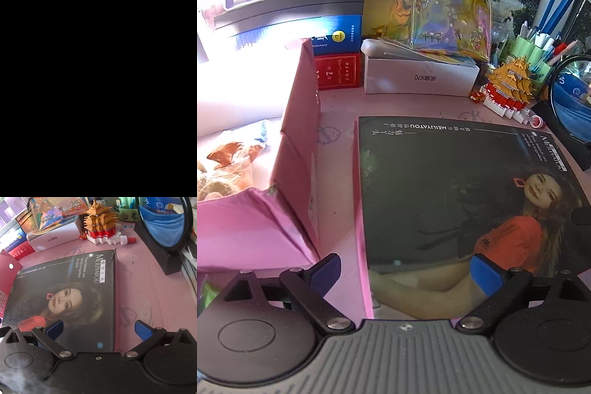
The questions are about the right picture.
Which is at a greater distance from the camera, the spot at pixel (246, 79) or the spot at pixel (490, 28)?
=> The spot at pixel (490, 28).
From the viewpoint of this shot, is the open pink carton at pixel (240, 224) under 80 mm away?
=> No.
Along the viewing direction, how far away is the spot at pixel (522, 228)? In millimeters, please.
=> 182 mm.
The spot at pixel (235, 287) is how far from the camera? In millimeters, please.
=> 73 mm.
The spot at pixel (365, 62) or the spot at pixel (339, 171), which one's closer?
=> The spot at pixel (339, 171).
